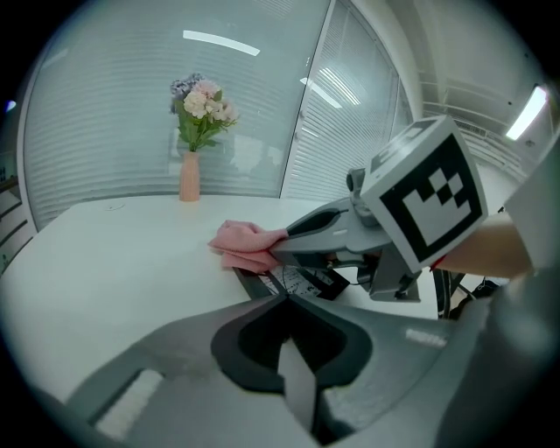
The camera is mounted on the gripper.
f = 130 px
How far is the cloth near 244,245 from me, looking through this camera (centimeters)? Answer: about 14 cm
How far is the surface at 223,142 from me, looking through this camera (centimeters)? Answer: about 37 cm
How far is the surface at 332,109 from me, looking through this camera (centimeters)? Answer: about 51 cm
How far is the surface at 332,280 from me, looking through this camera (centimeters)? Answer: about 15 cm
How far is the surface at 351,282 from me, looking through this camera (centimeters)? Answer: about 17 cm
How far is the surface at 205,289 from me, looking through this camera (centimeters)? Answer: about 12 cm
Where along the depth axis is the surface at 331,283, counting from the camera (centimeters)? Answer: about 15 cm
